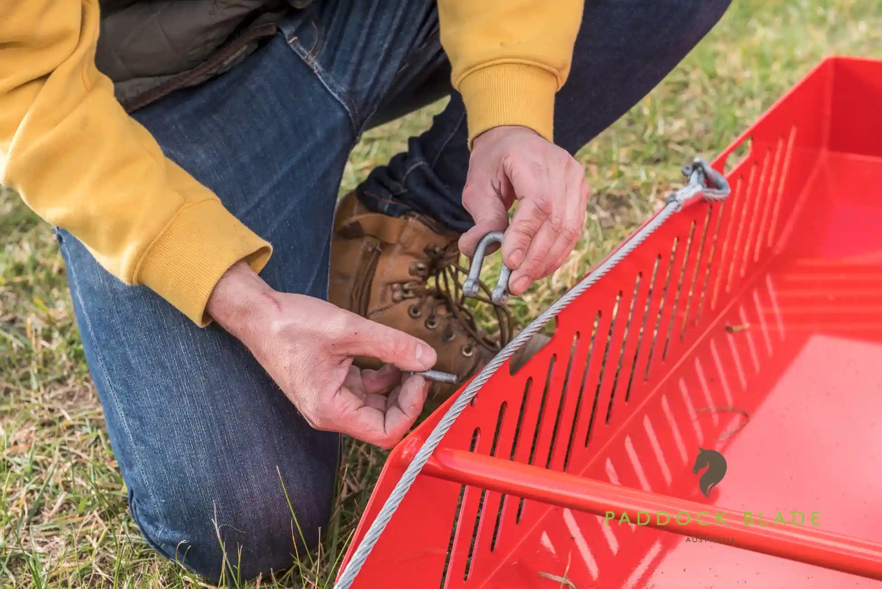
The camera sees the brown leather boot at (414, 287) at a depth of 995 millimetres.
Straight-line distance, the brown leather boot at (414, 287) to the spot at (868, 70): 464 millimetres.
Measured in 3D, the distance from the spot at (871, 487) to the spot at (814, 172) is 381 millimetres.
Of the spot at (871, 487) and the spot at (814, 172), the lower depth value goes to the spot at (871, 487).
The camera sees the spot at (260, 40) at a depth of 977 millimetres.
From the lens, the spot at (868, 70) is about 1174 millimetres away.
